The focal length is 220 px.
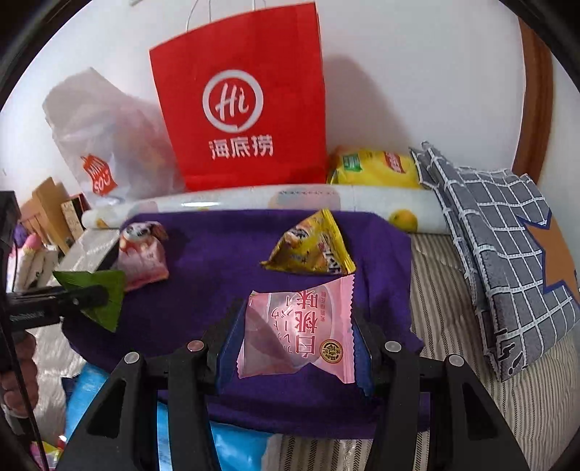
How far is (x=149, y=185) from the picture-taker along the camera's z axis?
304mm

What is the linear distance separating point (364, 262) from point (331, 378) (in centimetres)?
11.3

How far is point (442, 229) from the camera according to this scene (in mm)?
234

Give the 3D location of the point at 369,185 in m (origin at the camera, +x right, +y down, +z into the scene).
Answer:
(0.097, -0.080, 0.270)

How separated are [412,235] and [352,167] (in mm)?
123

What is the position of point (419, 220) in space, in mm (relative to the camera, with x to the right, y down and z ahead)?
(149, -32, 235)

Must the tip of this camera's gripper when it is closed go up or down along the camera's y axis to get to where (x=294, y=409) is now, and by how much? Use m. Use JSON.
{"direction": "down", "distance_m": 0.075}

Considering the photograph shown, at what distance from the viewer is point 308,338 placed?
101 millimetres

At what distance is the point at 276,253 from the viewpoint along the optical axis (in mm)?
186

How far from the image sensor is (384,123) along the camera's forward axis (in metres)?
0.325

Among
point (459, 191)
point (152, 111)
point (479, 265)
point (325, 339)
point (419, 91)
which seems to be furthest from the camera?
point (152, 111)

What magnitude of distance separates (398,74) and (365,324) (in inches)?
15.30

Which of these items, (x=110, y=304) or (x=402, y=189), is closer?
(x=110, y=304)

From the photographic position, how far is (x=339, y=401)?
12.4 cm

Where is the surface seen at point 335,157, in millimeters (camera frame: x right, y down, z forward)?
(61, -134, 313)

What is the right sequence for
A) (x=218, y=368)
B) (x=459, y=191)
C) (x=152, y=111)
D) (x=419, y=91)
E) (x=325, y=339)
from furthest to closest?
(x=152, y=111) > (x=419, y=91) > (x=459, y=191) > (x=325, y=339) > (x=218, y=368)

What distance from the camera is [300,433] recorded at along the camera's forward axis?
0.338 feet

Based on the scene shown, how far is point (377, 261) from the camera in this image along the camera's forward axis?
196 mm

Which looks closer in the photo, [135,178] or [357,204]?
[357,204]

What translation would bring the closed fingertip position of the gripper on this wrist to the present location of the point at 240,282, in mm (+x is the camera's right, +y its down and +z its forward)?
(-54, -2, 84)

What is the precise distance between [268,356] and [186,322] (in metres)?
0.120

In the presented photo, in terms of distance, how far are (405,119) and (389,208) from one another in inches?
8.37

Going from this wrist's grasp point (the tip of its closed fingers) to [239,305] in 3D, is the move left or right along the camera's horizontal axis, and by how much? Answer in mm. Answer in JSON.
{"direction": "left", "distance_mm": 28}

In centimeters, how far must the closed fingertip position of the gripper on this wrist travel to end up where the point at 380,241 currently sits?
12.1

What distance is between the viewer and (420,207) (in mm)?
236

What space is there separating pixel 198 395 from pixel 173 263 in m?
0.219

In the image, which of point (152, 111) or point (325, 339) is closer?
point (325, 339)
